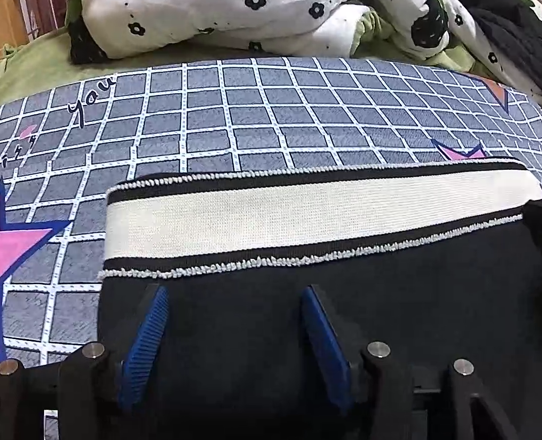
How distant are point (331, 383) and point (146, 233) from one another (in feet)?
0.31

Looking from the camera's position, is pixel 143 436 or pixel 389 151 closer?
pixel 143 436

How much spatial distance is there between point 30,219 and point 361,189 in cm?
23.1

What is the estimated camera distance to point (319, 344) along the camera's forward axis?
94 mm

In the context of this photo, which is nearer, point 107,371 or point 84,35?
point 107,371

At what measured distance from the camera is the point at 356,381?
0.228 feet

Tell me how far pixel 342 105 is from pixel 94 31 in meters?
0.37

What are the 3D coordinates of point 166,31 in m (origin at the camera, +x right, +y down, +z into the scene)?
(-0.135, -0.258, 0.341)

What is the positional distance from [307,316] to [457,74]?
0.51 meters

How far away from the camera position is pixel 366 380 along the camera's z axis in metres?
0.07

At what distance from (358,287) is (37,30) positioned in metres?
2.36

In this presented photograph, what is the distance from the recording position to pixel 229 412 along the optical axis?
96mm

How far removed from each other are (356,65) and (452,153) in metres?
0.18

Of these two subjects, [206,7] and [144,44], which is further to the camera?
[144,44]

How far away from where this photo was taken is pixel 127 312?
0.11 meters

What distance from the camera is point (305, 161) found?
9.62 inches

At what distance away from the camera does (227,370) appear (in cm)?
10.3

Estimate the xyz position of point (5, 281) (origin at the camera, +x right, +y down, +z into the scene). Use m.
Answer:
(-0.178, 0.044, 0.145)

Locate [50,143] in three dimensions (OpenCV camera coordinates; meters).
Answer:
(-0.221, -0.078, 0.243)

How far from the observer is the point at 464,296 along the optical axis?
12.5cm

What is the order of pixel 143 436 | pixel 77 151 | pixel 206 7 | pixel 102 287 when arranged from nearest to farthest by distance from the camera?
pixel 143 436, pixel 102 287, pixel 77 151, pixel 206 7

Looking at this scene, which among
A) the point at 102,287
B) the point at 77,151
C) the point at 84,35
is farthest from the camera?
the point at 84,35

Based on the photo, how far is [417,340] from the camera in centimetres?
11.6
